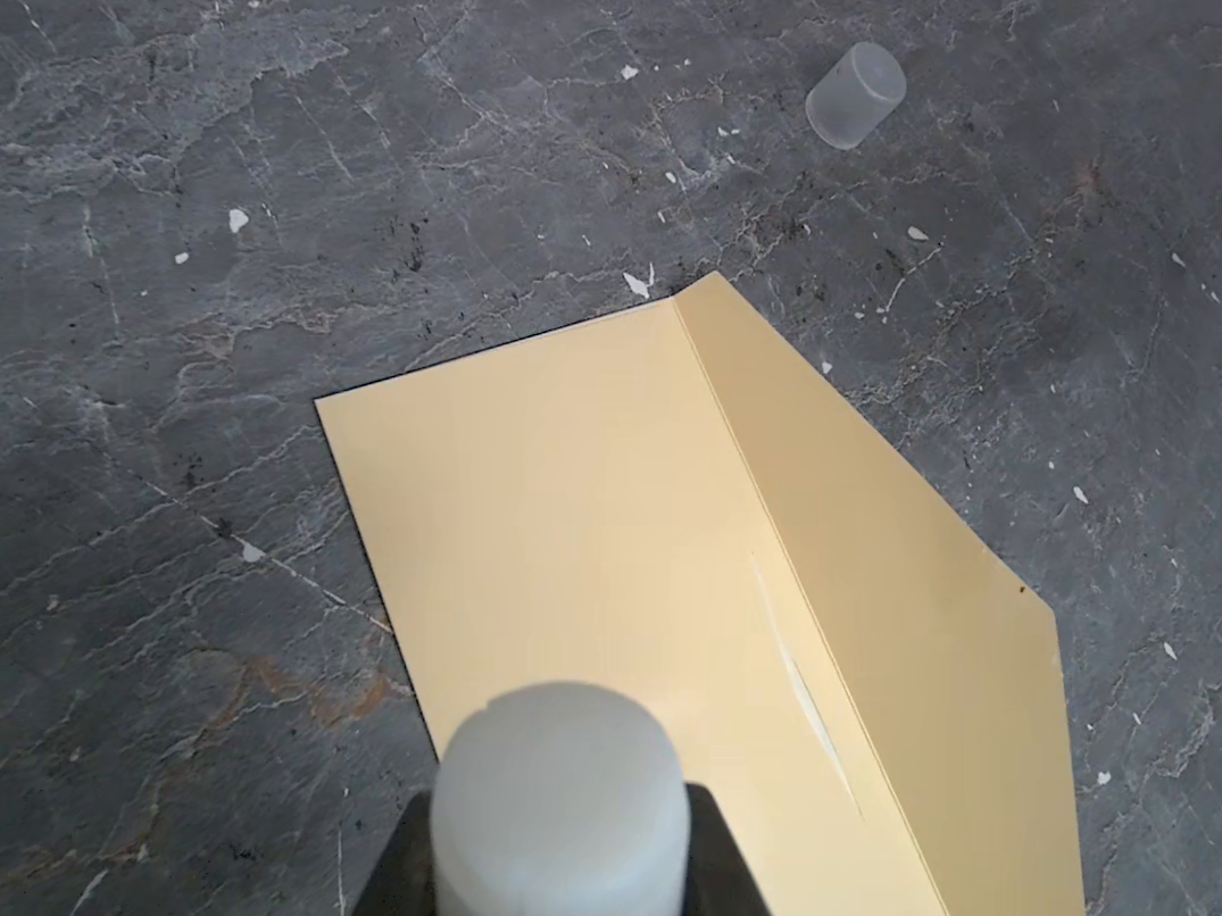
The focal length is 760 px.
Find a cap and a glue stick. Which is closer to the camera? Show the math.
Cap: pixel (855, 96), depth ≈ 26.8 cm
Glue stick: pixel (559, 897), depth ≈ 6.1 cm
Compare the depths: 6.1 < 26.8
Closer to the camera: glue stick
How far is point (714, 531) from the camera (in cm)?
21.2
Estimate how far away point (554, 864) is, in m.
0.062
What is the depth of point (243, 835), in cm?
15.1
